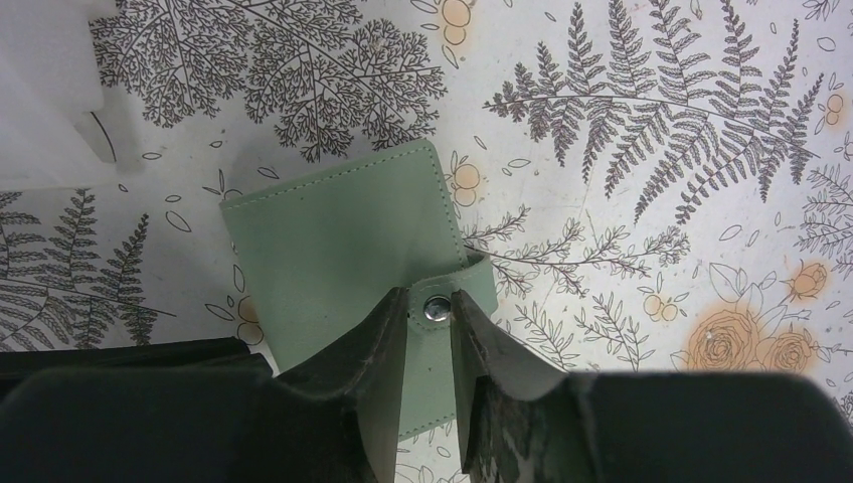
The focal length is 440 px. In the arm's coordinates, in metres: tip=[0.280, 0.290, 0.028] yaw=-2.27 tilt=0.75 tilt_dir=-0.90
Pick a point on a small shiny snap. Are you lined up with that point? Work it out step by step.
Small shiny snap: pixel (437, 306)
Going straight down, the gripper lands at: (426, 297)
Offset right in the picture ≈ 0.004 m
Offset up in the picture ≈ -0.003 m
Picture right, in the arm's axes = (cos(yaw), sin(yaw)) = (cos(-2.27), sin(-2.27)) = (-0.644, -0.765)
Picture up, in the arm's axes = (-sin(yaw), cos(yaw)) = (0.765, -0.644)
Move = offset right × picture right + offset up × picture up = 0.004 × (-0.644, -0.765) + (-0.003) × (0.765, -0.644) = (-0.005, -0.001) m
New position = tip + move = (0.280, 0.290) + (-0.005, -0.001) = (0.275, 0.289) m
Distance to move = √((-0.005)² + (-0.001)²) = 0.005 m
Lined up (within 0.02 m)? 0.005 < 0.02, so yes
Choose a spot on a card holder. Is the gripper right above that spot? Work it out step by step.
Card holder: pixel (345, 233)
Going straight down, the gripper lands at: (426, 297)
Offset right in the picture ≈ -0.027 m
Offset up in the picture ≈ 0.023 m
Picture right, in the arm's axes = (cos(yaw), sin(yaw)) = (cos(-2.27), sin(-2.27)) = (-0.644, -0.765)
Picture up, in the arm's axes = (-sin(yaw), cos(yaw)) = (0.765, -0.644)
Move = offset right × picture right + offset up × picture up = -0.027 × (-0.644, -0.765) + 0.023 × (0.765, -0.644) = (0.035, 0.006) m
New position = tip + move = (0.280, 0.290) + (0.035, 0.006) = (0.315, 0.296) m
Distance to move = √(0.035² + 0.006²) = 0.036 m
Lined up (within 0.02 m)? 0.036 ≥ 0.02, so no
